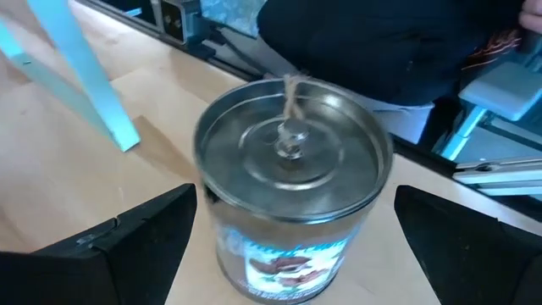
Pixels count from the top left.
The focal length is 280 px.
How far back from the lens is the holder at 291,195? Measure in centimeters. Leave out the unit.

9.1

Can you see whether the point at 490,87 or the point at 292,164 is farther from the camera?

point at 490,87

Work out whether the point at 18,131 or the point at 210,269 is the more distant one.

point at 18,131

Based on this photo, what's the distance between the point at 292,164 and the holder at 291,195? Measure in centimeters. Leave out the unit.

1.3

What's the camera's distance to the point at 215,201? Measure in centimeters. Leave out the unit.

9.6

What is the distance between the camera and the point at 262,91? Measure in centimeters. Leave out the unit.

12.4

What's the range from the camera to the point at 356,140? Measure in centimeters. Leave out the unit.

11.1

